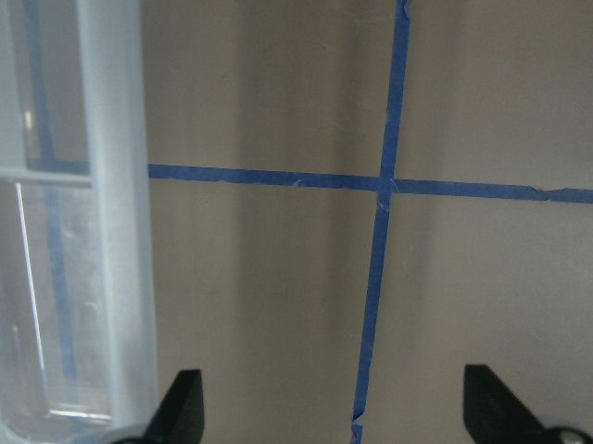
Input: Let me check the distance from the point at (x=536, y=160) to the point at (x=2, y=115).
1) 0.093m
2) 0.735m
3) 0.185m
4) 0.369m
Output: 4) 0.369m
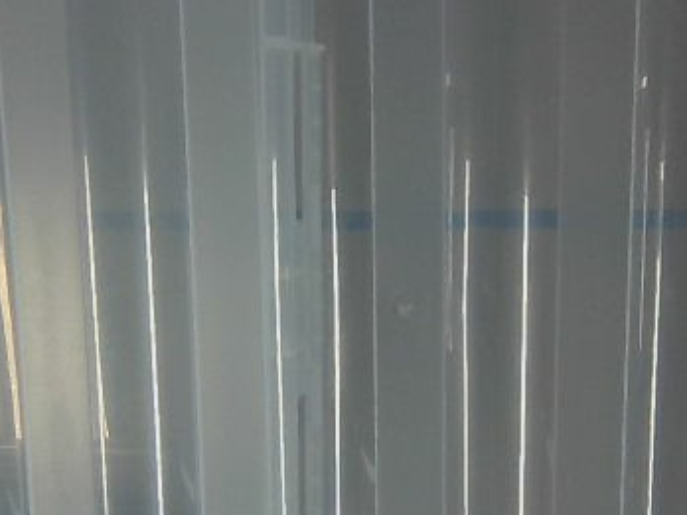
Input: Let me check the distance from the point at (x=152, y=2) to the point at (x=573, y=36).
1) 0.070m
2) 0.121m
3) 0.209m
4) 0.362m
Output: 3) 0.209m
